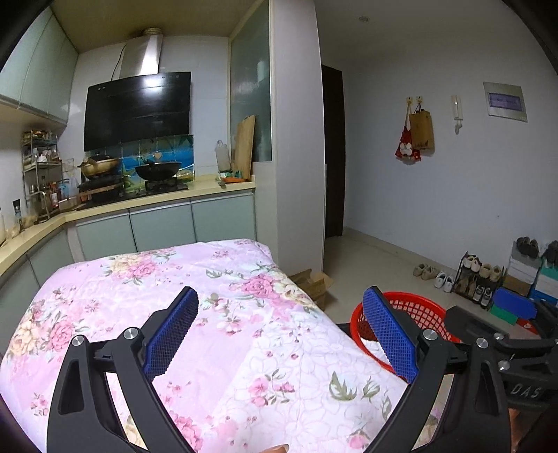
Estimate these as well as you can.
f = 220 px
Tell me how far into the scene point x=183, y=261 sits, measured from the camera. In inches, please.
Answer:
around 18.9 inches
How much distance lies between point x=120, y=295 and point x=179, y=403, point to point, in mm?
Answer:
around 282 millimeters
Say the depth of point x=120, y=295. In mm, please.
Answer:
around 338 millimeters
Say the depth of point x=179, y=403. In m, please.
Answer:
around 0.161 meters
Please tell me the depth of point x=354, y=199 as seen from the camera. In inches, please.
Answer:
around 93.3 inches
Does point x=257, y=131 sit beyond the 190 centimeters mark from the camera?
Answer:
nope
